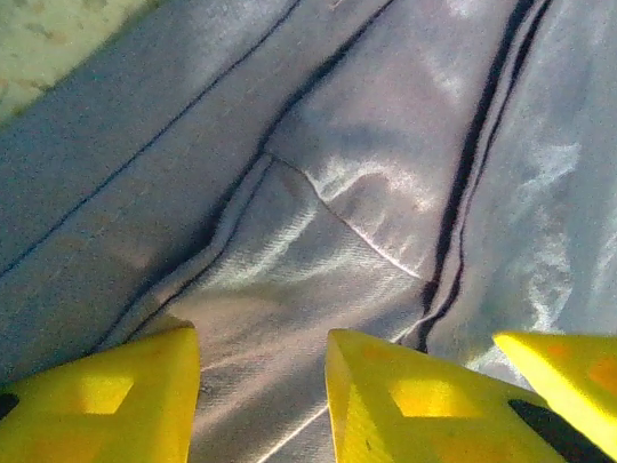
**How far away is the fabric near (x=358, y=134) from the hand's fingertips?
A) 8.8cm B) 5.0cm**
B) 5.0cm

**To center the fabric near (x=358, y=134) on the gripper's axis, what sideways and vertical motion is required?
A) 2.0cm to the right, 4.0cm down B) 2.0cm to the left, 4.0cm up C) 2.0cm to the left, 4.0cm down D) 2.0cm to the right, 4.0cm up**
D) 2.0cm to the right, 4.0cm up

